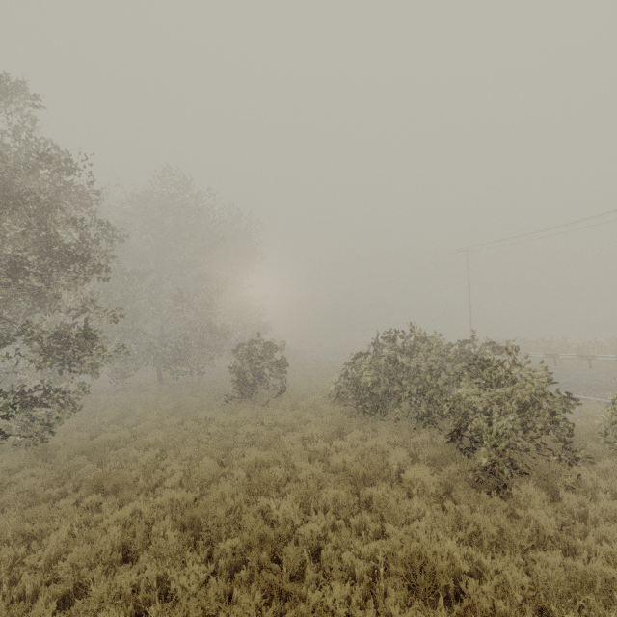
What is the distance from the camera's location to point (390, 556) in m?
4.65

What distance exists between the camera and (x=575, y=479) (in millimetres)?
6125

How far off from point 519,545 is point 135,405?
58.4ft

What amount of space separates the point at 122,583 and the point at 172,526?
58.1 inches

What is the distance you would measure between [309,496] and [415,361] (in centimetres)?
574

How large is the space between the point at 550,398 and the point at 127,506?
9317 mm

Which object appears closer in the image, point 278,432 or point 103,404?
point 278,432

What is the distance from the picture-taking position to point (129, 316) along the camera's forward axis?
22469 millimetres

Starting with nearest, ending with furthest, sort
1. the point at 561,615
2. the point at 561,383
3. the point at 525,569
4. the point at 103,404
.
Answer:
1. the point at 561,615
2. the point at 525,569
3. the point at 561,383
4. the point at 103,404

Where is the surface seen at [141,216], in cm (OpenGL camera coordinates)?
(-1373, 756, -2533)

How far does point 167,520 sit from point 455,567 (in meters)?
5.21

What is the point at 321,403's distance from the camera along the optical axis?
13.9 m

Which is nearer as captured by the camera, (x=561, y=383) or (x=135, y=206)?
(x=561, y=383)

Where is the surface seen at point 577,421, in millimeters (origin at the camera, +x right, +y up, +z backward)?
(8652, -3637, -9906)

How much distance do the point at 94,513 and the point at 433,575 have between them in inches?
280

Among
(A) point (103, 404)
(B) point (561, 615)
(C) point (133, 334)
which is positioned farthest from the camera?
(C) point (133, 334)

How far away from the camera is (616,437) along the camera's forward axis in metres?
7.35

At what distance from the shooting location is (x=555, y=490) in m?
6.23

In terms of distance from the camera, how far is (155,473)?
8.01 m

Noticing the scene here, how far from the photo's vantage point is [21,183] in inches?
323

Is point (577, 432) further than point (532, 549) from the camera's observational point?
Yes

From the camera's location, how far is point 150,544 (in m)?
5.86

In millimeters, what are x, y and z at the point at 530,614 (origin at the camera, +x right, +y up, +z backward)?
(2535, -3492, -3520)
